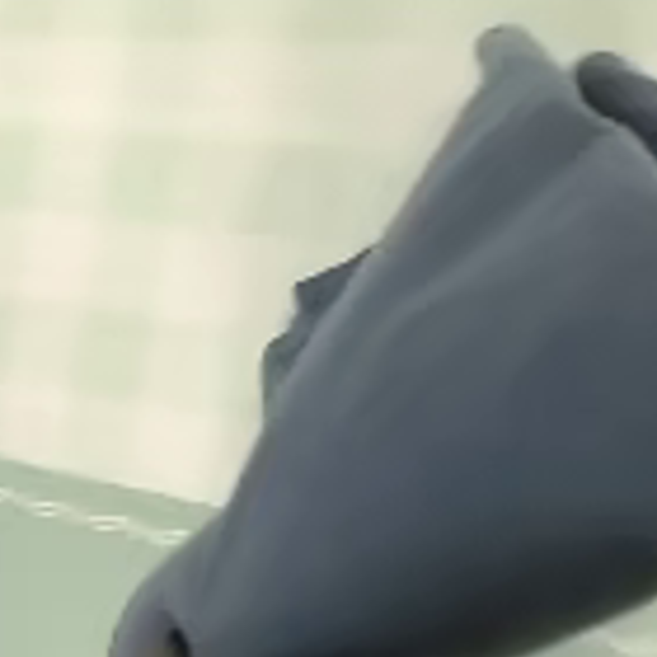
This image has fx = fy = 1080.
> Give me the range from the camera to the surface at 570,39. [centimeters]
around 42.1 centimeters
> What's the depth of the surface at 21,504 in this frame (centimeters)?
around 52.1 centimeters
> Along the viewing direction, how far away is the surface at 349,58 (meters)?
around 0.453 meters
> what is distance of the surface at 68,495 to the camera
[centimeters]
around 51.1 centimeters
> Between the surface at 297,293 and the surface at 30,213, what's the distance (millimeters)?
around 147 millimeters
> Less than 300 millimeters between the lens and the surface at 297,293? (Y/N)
N
